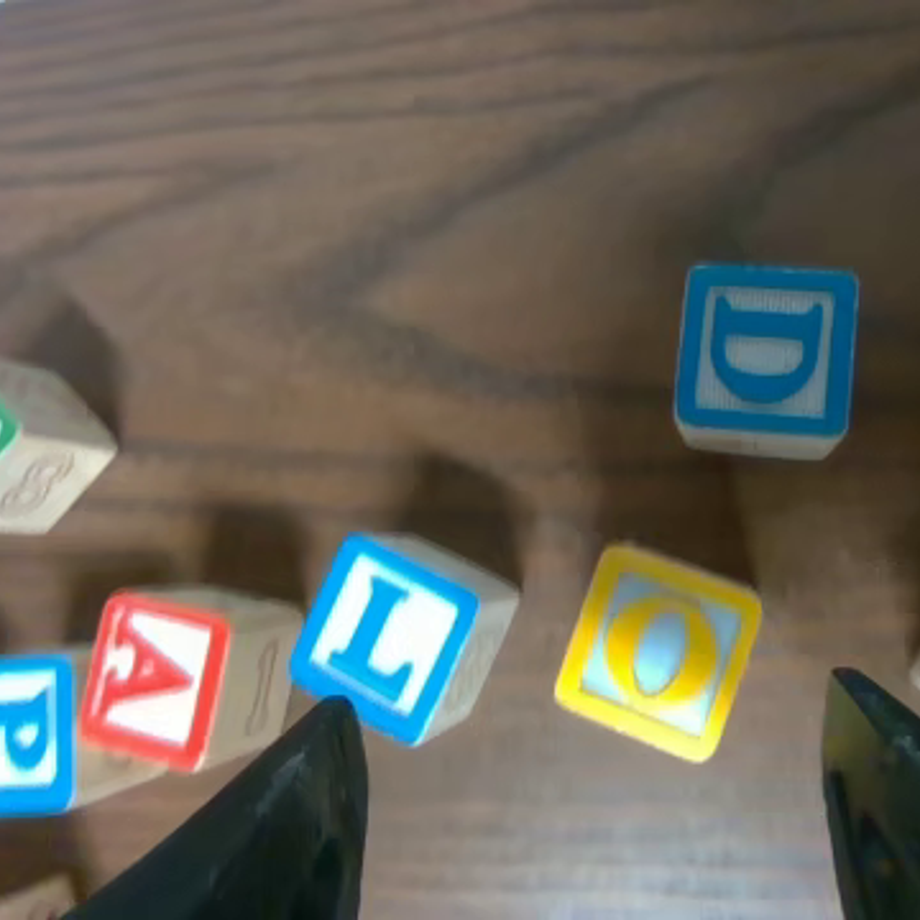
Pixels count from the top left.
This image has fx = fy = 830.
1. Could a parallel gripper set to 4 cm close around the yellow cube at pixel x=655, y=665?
Yes.
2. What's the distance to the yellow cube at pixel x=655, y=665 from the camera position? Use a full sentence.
The range from the camera to the yellow cube at pixel x=655, y=665 is 14.4 cm.
